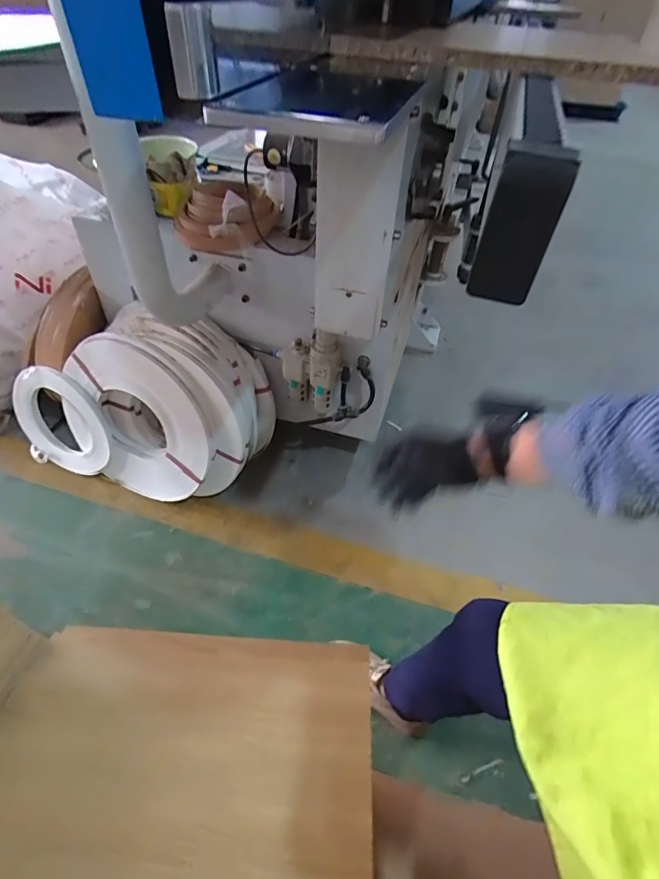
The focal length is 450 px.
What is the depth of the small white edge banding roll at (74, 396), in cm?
115.4
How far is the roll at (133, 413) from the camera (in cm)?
103.5
